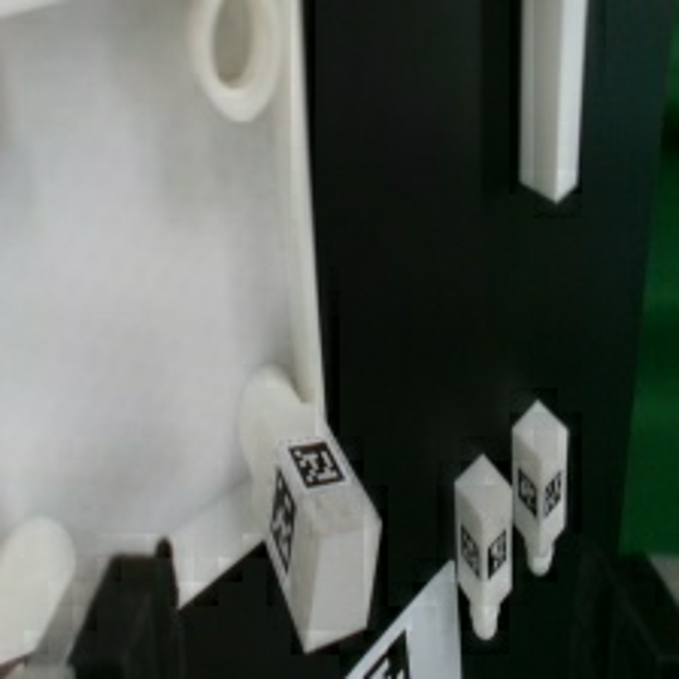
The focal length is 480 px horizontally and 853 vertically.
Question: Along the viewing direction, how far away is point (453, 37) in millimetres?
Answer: Roughly 283 millimeters.

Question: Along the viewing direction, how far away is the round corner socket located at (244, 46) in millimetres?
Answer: Roughly 210 millimeters.

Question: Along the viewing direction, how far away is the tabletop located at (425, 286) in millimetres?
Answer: Roughly 316 millimeters.

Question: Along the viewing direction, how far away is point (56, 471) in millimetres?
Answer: Roughly 215 millimeters.

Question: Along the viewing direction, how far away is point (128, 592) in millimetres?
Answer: Roughly 74 millimeters.

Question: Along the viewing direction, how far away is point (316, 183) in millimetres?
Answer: Roughly 257 millimeters.

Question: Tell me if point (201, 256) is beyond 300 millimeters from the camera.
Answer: No.

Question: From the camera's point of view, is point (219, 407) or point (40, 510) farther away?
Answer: Point (219, 407).

